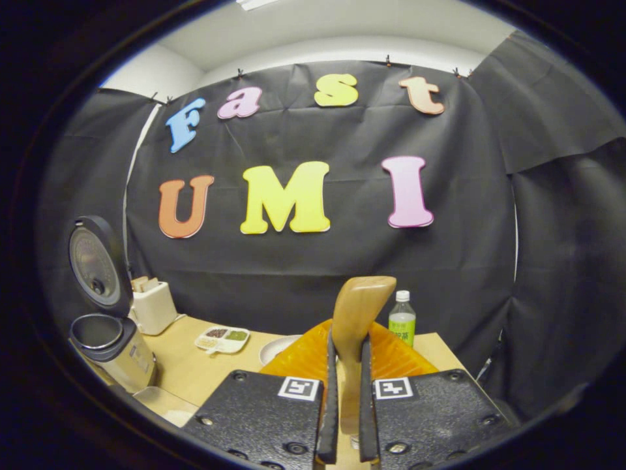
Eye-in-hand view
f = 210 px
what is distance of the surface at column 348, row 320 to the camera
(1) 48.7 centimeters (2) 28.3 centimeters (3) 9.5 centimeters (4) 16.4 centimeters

3

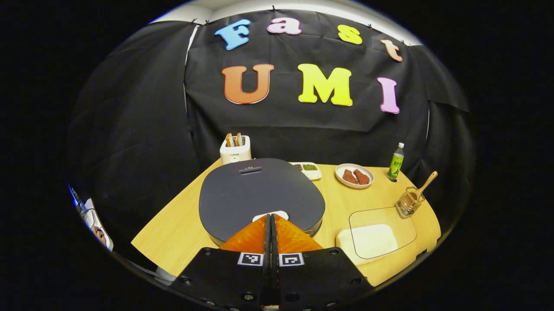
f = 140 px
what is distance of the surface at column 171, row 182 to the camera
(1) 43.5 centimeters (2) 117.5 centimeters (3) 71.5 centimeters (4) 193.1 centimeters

3

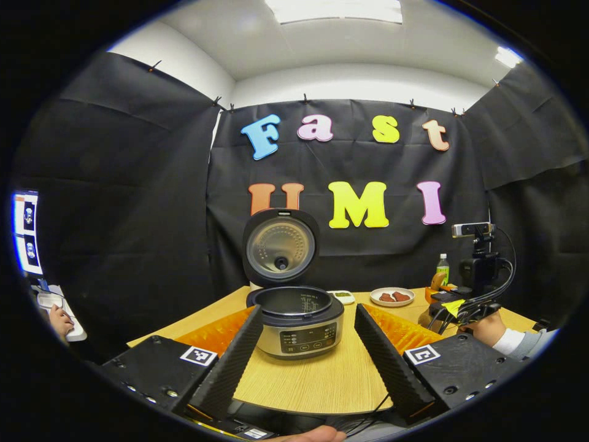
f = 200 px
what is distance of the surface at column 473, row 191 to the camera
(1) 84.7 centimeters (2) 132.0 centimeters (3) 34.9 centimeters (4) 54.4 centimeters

1

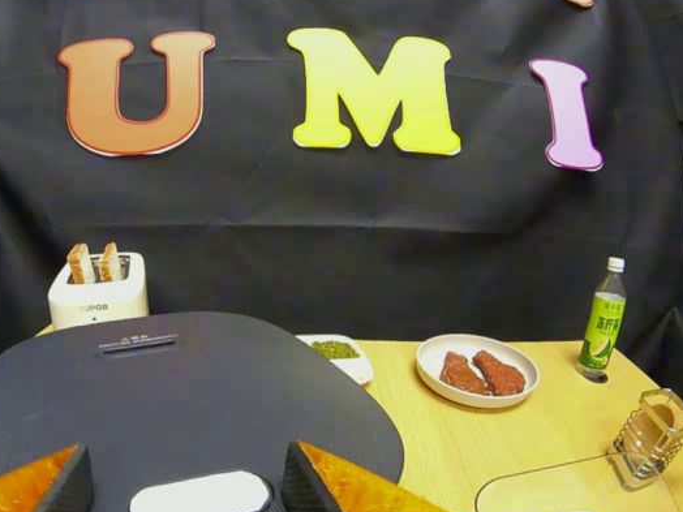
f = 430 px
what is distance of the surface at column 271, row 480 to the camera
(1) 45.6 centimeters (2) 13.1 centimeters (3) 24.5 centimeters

2

